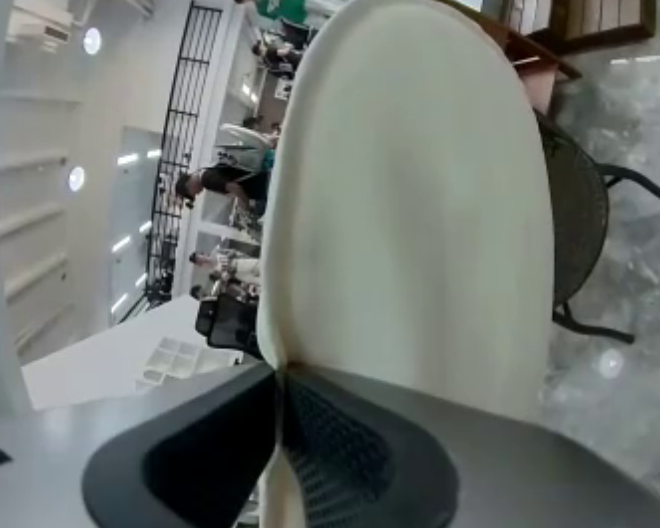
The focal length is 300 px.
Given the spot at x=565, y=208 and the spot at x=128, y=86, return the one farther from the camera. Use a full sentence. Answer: Comparing the spot at x=128, y=86 and the spot at x=565, y=208, the more distant object is the spot at x=128, y=86.
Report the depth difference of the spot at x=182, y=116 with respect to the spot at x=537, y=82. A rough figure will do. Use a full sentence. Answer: From the camera, the spot at x=182, y=116 is more distant than the spot at x=537, y=82 by 5.7 m.
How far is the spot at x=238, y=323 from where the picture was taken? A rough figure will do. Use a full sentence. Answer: The estimated depth of the spot at x=238, y=323 from the camera is 2.8 m.
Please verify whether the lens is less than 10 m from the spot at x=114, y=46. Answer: yes
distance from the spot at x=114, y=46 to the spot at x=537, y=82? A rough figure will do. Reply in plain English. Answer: Straight-line distance, the spot at x=114, y=46 to the spot at x=537, y=82: 8.9 m.
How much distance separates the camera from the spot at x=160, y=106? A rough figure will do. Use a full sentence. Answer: The z-distance from the camera to the spot at x=160, y=106 is 6.5 m.
